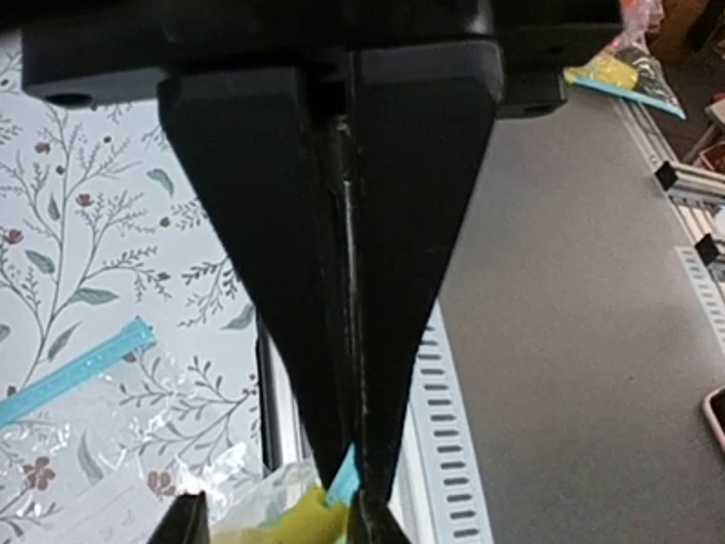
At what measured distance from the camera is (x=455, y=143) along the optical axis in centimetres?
7.8

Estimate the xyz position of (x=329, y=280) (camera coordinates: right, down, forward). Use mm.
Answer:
(-5, 1, 89)

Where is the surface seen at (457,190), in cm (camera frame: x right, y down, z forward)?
(1.3, -1.1, 8.1)

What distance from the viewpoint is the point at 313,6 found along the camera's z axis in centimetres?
7.4

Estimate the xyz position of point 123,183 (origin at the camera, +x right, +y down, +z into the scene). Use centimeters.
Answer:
(-16.5, -6.0, 40.3)

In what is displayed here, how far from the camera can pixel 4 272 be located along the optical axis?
0.330m

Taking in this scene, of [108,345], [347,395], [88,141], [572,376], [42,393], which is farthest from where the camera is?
[572,376]

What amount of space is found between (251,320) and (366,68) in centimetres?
32.1

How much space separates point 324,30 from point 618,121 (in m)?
0.772

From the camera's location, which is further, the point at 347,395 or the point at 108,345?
the point at 108,345

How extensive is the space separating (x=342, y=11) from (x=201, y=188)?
0.030 metres

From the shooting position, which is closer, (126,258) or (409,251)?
(409,251)

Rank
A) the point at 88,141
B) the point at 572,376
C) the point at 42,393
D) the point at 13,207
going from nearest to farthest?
1. the point at 42,393
2. the point at 13,207
3. the point at 88,141
4. the point at 572,376

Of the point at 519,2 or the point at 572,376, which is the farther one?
the point at 572,376

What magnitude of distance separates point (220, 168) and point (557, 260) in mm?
490

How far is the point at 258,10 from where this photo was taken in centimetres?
7.5

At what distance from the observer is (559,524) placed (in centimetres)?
38.0

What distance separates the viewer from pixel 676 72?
326.6 cm

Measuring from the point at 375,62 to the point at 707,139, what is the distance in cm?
148.6

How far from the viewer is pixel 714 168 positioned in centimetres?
121.3

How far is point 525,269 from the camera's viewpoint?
50.9 centimetres

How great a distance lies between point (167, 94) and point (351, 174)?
2.7 centimetres

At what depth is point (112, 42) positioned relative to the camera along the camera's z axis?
0.077m
